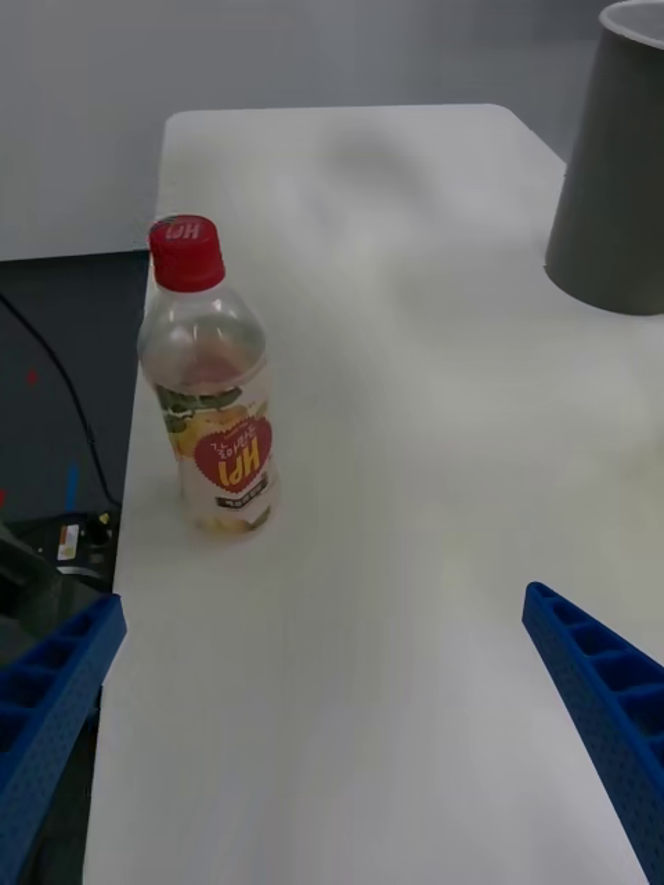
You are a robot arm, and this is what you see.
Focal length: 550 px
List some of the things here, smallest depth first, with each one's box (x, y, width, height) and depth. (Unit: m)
1. plastic bottle: [138, 216, 139, 319], 0.261 m
2. gray cup: [546, 0, 118, 315], 0.532 m

